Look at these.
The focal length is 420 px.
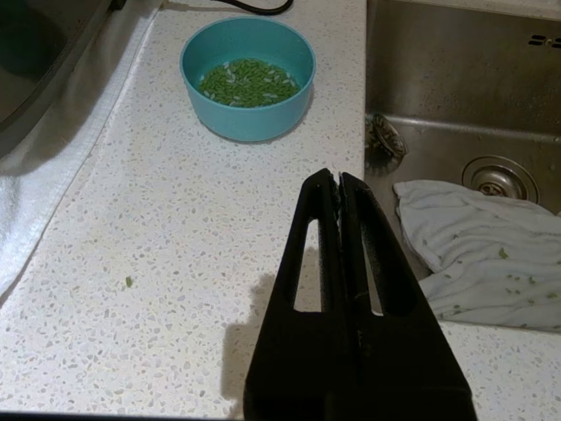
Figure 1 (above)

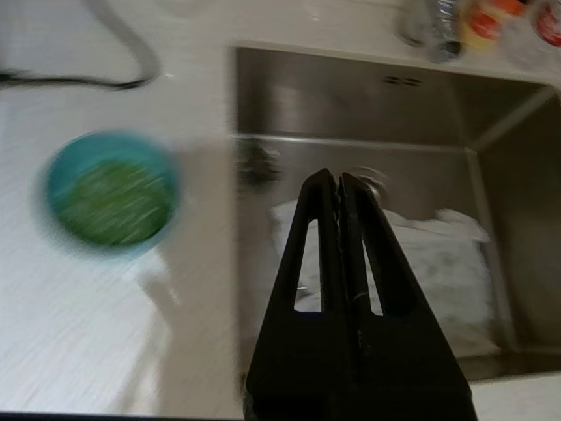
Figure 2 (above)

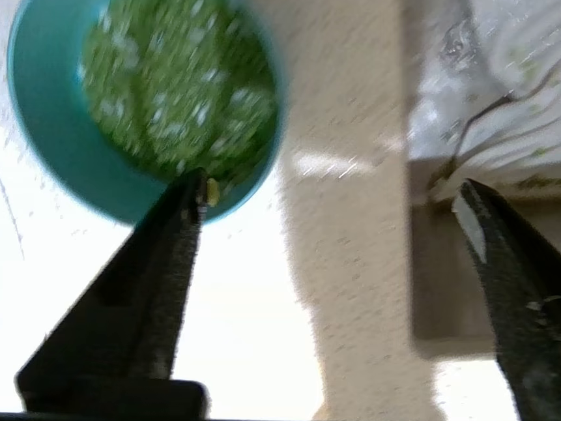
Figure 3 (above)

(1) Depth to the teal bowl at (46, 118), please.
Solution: approximately 195 mm
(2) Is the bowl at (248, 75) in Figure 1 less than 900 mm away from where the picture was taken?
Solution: yes
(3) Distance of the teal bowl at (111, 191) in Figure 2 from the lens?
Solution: approximately 405 mm
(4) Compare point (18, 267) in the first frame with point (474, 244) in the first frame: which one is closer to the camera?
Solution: point (18, 267) in the first frame
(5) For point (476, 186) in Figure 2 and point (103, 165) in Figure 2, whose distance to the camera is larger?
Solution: point (476, 186) in Figure 2
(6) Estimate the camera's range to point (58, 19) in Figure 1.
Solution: approximately 274 mm
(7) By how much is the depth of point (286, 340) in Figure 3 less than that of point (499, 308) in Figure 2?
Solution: 441 mm
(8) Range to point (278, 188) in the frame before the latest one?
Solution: approximately 665 mm
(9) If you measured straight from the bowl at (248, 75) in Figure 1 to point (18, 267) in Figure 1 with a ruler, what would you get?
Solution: approximately 233 mm
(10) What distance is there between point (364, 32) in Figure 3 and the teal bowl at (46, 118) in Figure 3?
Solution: approximately 151 mm
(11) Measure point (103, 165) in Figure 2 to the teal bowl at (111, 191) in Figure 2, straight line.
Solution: approximately 30 mm
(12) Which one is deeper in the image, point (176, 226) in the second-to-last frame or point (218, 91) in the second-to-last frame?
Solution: point (218, 91) in the second-to-last frame
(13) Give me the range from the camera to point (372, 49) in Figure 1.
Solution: approximately 530 mm
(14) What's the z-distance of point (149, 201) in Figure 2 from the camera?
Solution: approximately 405 mm
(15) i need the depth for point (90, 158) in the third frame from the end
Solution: approximately 338 mm
